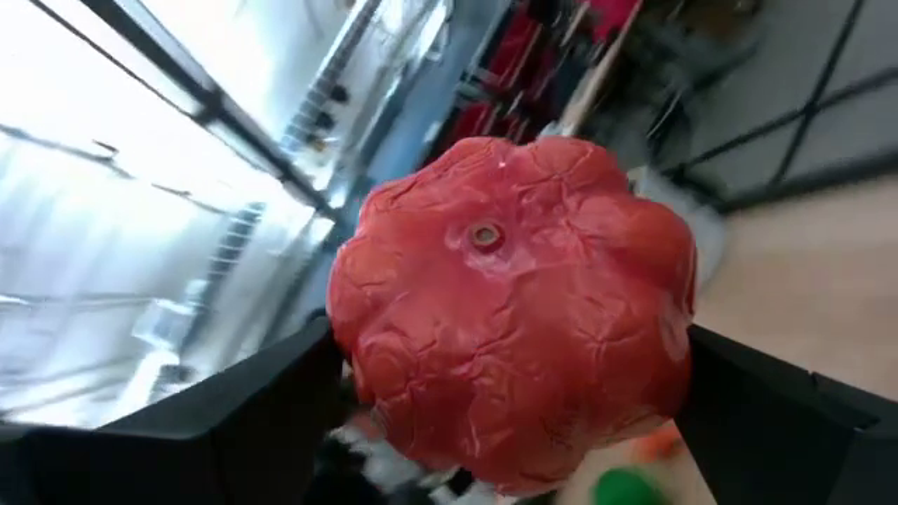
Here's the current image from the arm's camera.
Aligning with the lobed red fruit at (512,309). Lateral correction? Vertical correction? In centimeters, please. Right: 0.0 cm; up: 1.9 cm
